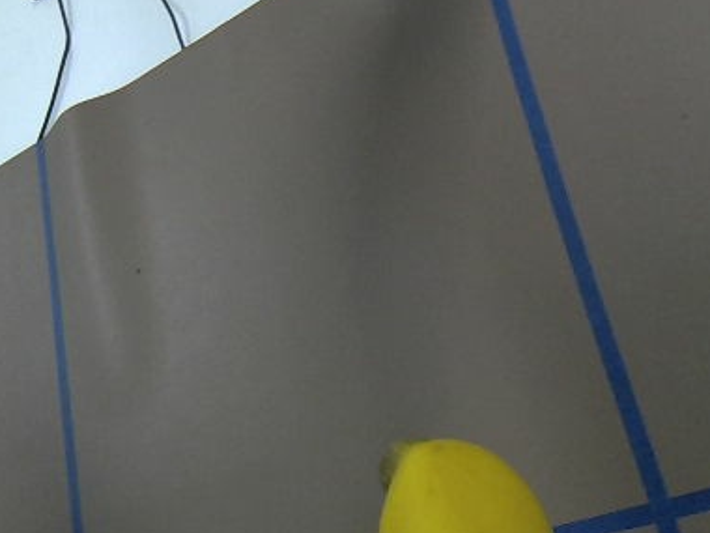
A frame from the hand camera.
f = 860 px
Operator: Kindly provide the distance between the point at <595, 94> and the point at <236, 60>. In centimetres, please. No need to be exact.
Robot: Going straight from the point at <595, 94> to the point at <236, 60> covers 27cm.
Operator: For this image, determine the depth of the point at <86, 277>. In centimetres, please. No need to be exact.
Robot: The point at <86, 277> sits 66cm from the camera.
Operator: I want the one farther from the camera, the point at <406, 320> or the point at <236, 60>.
Robot: Measured from the camera, the farther of the point at <406, 320> and the point at <236, 60> is the point at <236, 60>.
